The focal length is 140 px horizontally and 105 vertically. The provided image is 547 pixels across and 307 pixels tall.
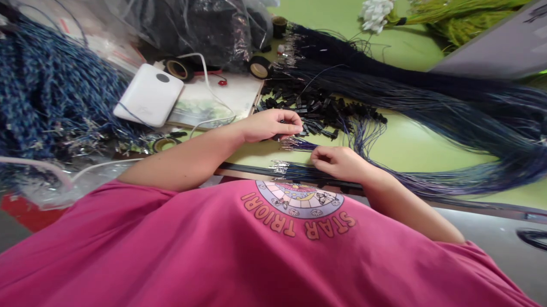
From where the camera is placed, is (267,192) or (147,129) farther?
(147,129)

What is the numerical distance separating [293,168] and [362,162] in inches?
5.22

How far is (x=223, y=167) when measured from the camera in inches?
11.91

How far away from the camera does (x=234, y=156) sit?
1.005 feet

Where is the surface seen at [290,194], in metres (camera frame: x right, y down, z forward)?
(0.025, 0.077, 0.190)

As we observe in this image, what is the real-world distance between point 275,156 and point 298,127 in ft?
0.356

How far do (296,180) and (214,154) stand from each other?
18.1cm

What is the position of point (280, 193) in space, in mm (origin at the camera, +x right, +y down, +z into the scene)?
(10, 74, 188)

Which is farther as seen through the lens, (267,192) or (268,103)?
(268,103)

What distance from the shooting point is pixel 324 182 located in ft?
0.984

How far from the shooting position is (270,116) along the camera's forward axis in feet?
0.730

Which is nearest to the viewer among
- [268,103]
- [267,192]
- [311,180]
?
[267,192]

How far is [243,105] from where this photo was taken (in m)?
0.308

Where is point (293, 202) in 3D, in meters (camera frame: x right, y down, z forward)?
(0.028, 0.087, 0.181)

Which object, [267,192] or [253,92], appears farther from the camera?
[253,92]

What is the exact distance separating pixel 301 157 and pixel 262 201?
176 millimetres

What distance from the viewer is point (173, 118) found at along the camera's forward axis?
30.0 cm

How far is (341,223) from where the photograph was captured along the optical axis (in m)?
0.155

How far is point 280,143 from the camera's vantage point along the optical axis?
0.318m

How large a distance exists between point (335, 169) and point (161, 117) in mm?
364

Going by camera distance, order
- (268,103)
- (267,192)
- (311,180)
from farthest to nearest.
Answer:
1. (268,103)
2. (311,180)
3. (267,192)

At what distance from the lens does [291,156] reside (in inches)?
12.23

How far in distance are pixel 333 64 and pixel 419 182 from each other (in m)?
0.435
